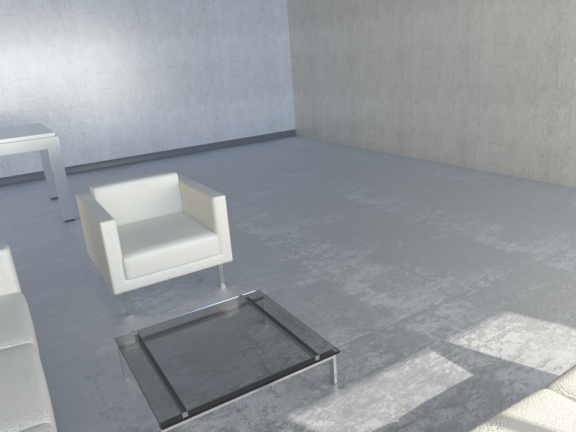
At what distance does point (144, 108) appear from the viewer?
728 centimetres

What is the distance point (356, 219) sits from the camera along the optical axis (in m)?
4.26

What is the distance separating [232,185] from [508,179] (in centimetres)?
295

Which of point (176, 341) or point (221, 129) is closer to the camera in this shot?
point (176, 341)

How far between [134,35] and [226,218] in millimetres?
4966

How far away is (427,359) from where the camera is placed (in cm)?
231

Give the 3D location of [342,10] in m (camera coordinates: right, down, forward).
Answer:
(0.76, -2.85, 6.91)

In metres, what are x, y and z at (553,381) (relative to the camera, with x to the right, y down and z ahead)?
(0.83, 0.52, 1.55)

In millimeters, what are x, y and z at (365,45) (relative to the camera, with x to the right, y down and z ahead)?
(1041, -2281, 6665)

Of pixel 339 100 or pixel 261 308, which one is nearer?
pixel 261 308

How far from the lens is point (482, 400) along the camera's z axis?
2.02 meters

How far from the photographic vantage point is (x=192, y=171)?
6544 millimetres

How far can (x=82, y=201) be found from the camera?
3.17 m

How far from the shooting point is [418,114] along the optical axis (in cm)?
614

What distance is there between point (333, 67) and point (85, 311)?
5.50 m

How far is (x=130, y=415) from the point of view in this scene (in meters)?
2.09

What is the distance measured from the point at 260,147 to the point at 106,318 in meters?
5.26

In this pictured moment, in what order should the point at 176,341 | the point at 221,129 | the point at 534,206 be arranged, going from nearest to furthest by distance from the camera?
the point at 176,341 < the point at 534,206 < the point at 221,129

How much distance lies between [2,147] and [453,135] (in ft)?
15.2

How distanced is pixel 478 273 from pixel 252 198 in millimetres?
2600

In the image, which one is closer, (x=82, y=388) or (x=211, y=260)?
(x=82, y=388)

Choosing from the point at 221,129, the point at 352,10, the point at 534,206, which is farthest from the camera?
the point at 221,129

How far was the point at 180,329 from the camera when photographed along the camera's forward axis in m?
2.35
